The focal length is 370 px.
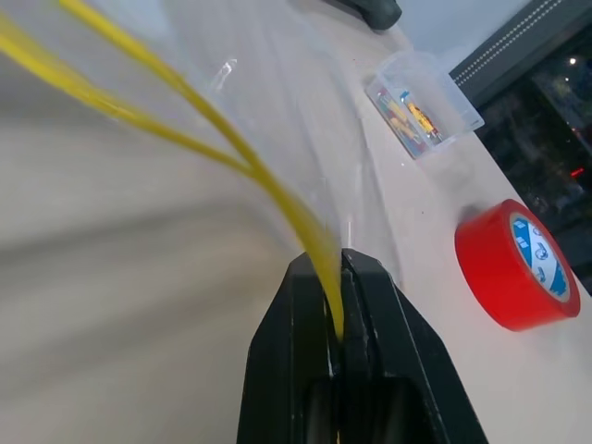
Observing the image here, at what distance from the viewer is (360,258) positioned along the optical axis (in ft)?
0.261

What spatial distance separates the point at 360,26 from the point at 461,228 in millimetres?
270

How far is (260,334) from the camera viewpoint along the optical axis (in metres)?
0.064

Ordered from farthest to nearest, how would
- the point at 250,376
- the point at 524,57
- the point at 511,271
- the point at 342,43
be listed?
the point at 524,57 > the point at 342,43 > the point at 511,271 > the point at 250,376

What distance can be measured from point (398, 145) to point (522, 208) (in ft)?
0.410

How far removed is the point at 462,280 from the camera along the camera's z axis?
30.0 centimetres

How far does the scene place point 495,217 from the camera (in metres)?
0.306

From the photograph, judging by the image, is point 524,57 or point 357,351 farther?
point 524,57

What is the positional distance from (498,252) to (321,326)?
275mm

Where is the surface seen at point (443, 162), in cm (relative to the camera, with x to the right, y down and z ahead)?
(16.1, -6.6, 38.5)

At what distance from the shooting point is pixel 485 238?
0.300 meters

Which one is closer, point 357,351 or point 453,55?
point 357,351

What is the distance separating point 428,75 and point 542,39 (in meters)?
0.363

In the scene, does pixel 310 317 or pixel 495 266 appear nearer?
pixel 310 317

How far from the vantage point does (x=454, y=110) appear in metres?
0.408

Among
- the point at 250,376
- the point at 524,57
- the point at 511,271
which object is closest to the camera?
the point at 250,376

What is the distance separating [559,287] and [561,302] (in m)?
0.024

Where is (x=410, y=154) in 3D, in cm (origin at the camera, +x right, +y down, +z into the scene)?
(11.4, -6.7, 34.9)

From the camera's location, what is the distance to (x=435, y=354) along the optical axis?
0.062 meters

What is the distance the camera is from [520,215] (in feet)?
1.047

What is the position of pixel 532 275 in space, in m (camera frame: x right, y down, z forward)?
(0.184, 0.038, 0.276)

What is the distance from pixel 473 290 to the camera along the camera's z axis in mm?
299

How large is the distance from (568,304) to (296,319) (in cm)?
32.3
